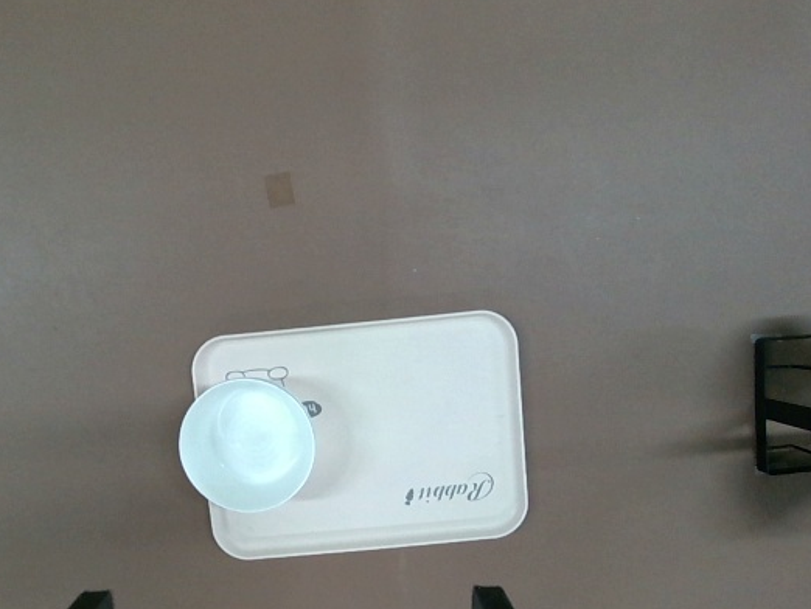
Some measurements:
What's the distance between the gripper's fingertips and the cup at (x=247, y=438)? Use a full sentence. The Euclidean distance from the gripper fingertips to the cup at (x=247, y=438) is 40.7 cm.
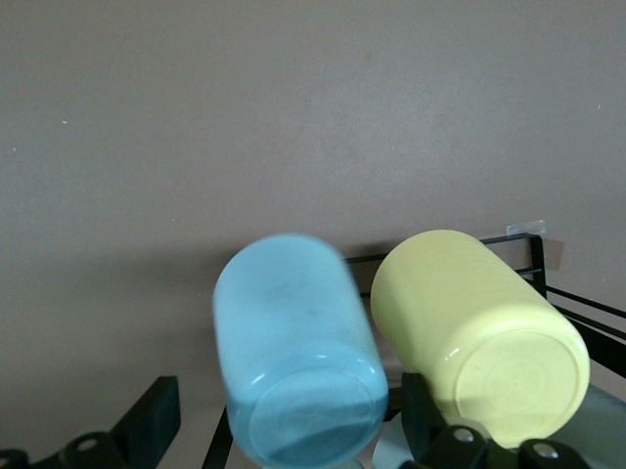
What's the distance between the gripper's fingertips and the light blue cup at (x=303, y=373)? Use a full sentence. The Euclidean distance from the gripper fingertips to the light blue cup at (x=303, y=373) is 3.4 cm.
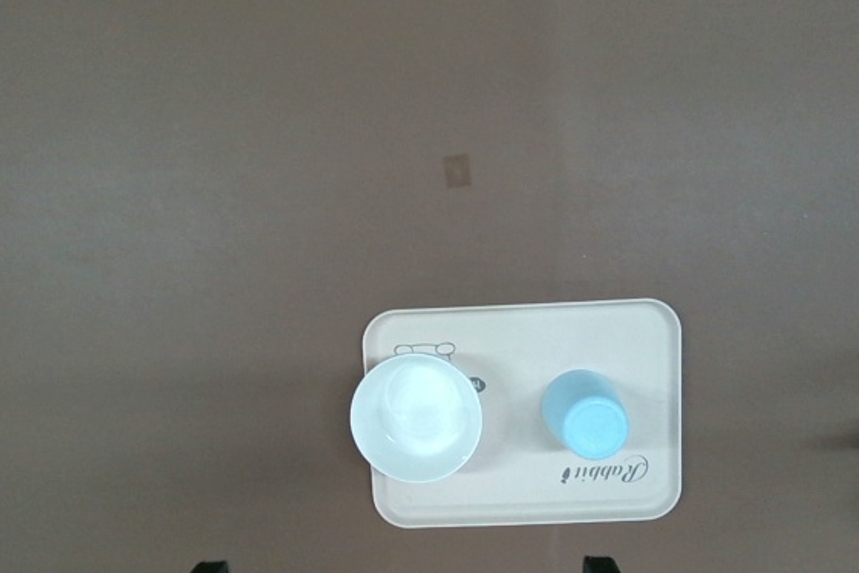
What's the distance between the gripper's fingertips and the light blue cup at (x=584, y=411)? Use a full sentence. The Euclidean distance from the gripper fingertips to the light blue cup at (x=584, y=411) is 34.7 cm.
